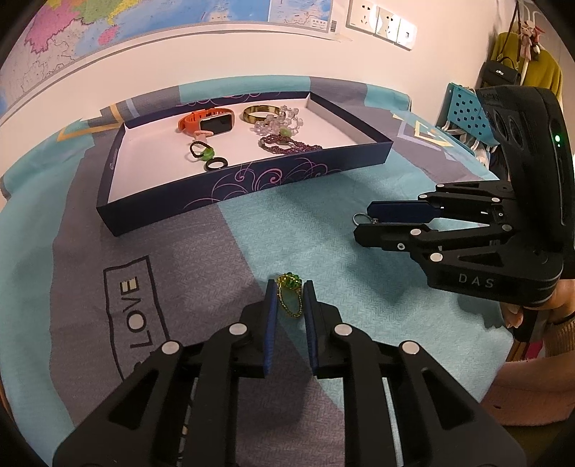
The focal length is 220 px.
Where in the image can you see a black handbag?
[501, 73]

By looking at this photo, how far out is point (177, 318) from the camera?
109 mm

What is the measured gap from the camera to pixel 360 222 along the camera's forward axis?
175 mm

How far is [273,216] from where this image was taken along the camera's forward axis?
0.168 metres

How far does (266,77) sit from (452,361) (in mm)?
471

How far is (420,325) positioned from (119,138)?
348 mm

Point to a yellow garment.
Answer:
(539, 68)

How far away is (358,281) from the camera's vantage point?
0.459ft

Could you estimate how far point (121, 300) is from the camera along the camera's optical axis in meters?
0.106

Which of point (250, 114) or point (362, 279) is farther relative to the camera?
point (250, 114)

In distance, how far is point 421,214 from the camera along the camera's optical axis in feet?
0.479

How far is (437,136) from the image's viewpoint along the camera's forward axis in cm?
37.6

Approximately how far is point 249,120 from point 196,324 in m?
0.255

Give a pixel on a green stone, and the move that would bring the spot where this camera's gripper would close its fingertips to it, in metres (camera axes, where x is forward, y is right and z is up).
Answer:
[289, 293], offset (-0.001, 0.001, -0.002)

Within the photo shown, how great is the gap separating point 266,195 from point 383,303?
123 millimetres

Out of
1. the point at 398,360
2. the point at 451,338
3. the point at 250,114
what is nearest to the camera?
the point at 398,360

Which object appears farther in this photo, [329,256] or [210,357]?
[329,256]

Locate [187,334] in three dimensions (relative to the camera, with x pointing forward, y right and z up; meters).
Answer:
(0.104, -0.056, -0.057)

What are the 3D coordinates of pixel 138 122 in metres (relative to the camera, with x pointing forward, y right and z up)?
(0.220, -0.204, 0.148)

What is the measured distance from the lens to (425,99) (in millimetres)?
568

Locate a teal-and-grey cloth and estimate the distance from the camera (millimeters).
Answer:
(295, 230), 162 millimeters
